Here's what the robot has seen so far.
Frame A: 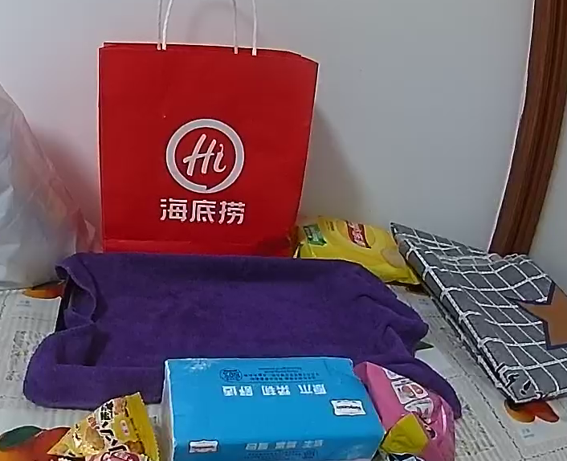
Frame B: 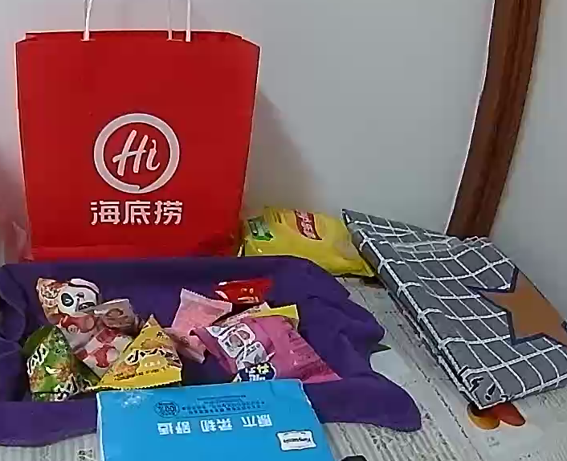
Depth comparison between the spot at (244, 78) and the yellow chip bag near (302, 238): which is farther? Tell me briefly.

The yellow chip bag near (302, 238) is the more distant one.

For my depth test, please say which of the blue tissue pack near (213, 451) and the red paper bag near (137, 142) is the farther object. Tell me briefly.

the red paper bag

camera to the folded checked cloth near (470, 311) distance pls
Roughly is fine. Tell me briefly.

Somewhere near 594 millimeters.

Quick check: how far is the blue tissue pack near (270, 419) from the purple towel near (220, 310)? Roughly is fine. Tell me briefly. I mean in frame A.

Approximately 222 millimeters.

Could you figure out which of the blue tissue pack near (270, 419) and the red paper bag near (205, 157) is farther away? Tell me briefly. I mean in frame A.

The more distant is the red paper bag.

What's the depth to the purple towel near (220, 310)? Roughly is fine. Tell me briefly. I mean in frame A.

Somewhere near 527 millimeters.

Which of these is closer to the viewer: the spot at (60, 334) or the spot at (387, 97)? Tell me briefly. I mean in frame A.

The spot at (60, 334), I think.

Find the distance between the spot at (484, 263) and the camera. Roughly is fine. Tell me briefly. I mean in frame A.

The spot at (484, 263) sits about 748 millimeters away.

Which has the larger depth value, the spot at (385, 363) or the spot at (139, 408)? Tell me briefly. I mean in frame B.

I think the spot at (385, 363).

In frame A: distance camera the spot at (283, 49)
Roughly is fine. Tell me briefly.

The depth is 635 millimeters.

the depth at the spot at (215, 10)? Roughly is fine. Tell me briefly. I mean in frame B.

That's 557 millimeters.

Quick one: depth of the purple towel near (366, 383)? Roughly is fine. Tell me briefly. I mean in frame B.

I'd say 406 millimeters.

